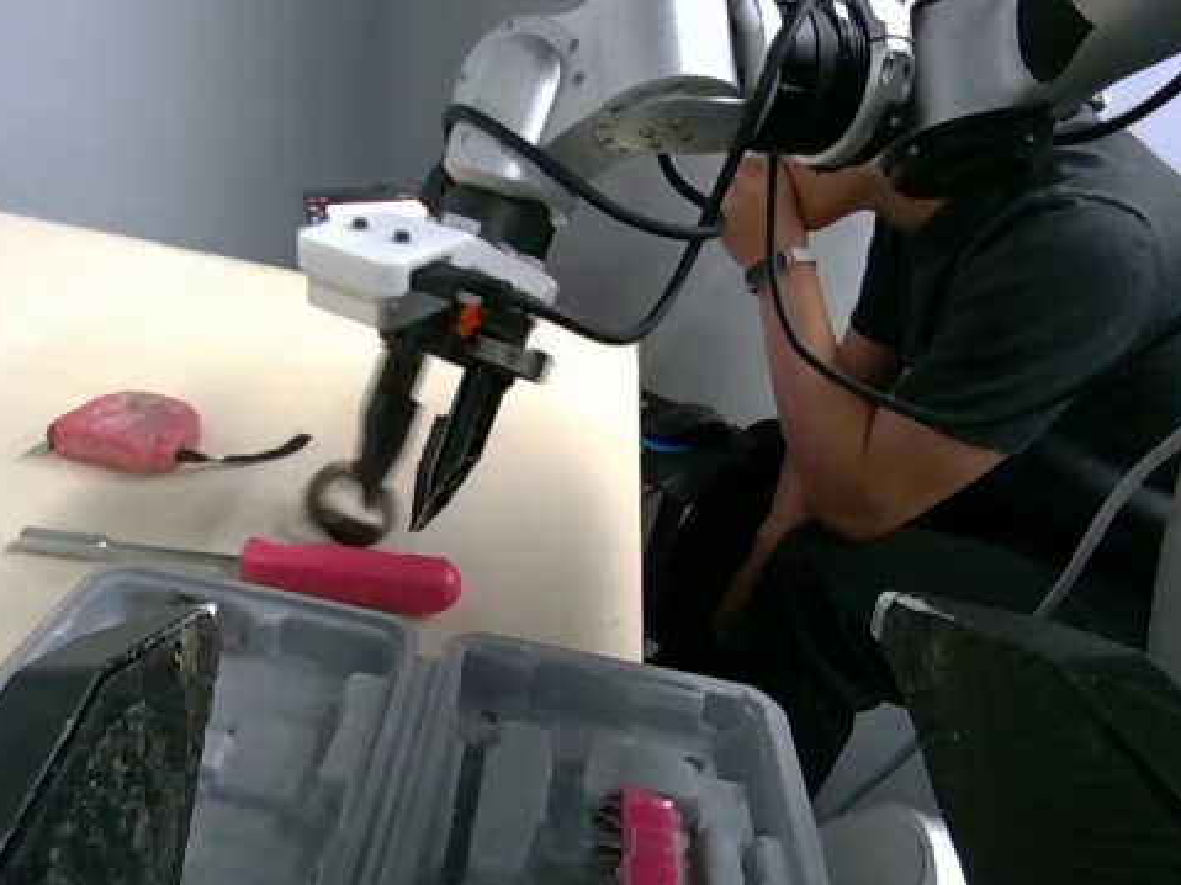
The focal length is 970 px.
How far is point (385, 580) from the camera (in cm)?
36.7
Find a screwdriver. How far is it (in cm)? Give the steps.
Location: (398, 583)
Edges: (19, 539), (460, 590)
Size in the image = sqrt((460 - 19)**2 + (590 - 539)**2) = 444 px
Actual size ~ 17.9 cm
Distance = focal length * actual size / size in the image = 970 * 17.9 / 444 = 39.1 cm
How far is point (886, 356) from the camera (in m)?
0.869
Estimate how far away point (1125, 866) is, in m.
0.066
